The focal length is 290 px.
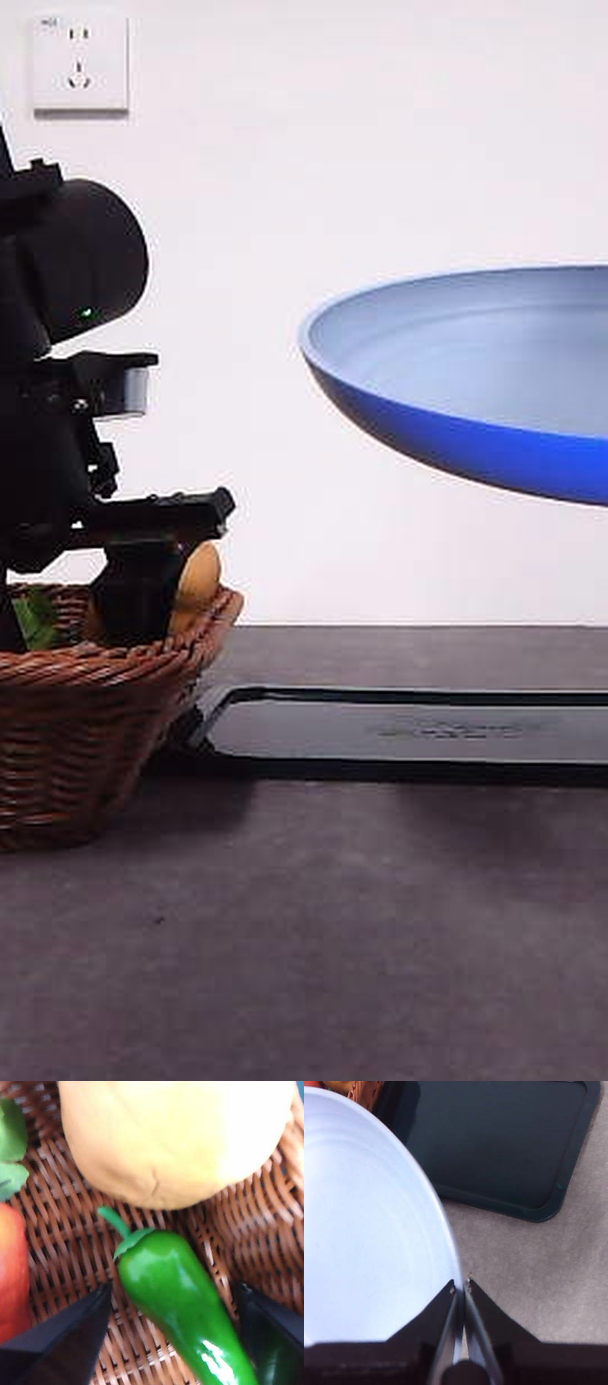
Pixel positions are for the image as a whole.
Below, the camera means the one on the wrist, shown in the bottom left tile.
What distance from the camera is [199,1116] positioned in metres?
0.074

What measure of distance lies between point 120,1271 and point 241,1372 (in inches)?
2.50

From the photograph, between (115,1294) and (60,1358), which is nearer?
(60,1358)

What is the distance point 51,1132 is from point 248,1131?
0.333ft

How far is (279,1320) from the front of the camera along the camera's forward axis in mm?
90

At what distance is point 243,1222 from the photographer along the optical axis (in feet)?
0.404

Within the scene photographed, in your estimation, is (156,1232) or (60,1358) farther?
(156,1232)

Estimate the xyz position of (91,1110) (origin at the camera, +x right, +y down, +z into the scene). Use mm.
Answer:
(-17, -35, 84)

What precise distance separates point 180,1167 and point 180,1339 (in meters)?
0.070

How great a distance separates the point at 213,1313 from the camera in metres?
0.115

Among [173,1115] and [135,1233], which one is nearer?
[173,1115]

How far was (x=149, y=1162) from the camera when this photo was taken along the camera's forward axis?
0.277 ft

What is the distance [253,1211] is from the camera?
0.378 ft

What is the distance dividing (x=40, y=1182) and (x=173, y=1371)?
0.116m

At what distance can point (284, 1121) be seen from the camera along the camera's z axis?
0.280ft

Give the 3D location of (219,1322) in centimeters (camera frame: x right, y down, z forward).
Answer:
(2.7, 3.6, 11.4)

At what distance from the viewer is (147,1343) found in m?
0.146
